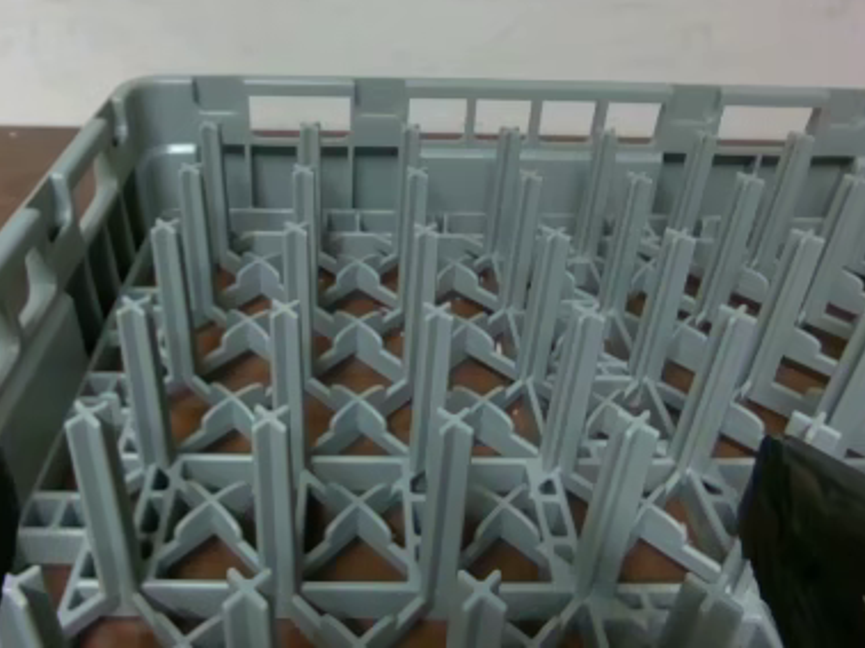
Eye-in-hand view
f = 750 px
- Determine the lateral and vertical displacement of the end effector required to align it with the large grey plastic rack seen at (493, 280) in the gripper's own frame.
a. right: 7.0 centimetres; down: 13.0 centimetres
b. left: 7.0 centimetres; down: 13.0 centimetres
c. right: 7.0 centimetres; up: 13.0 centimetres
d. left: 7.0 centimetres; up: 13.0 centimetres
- a.
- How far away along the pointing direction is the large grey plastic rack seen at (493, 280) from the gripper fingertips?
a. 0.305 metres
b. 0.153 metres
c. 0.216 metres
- a.
